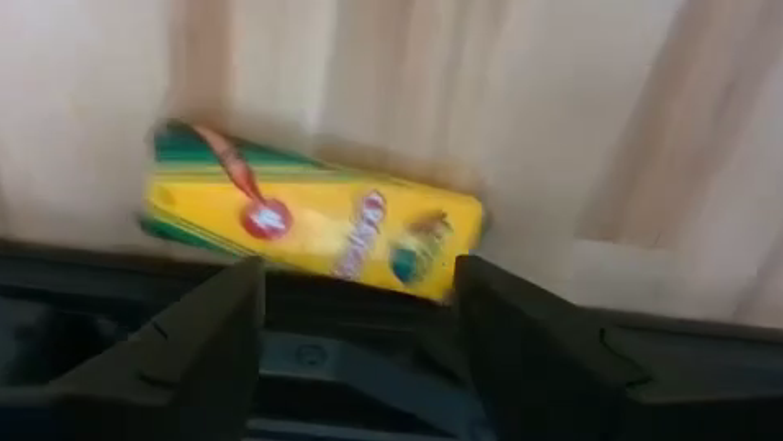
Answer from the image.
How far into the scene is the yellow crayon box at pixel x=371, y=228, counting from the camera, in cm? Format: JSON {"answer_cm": 16.0}
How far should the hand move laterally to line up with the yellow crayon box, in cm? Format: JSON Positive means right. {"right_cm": 0.6}
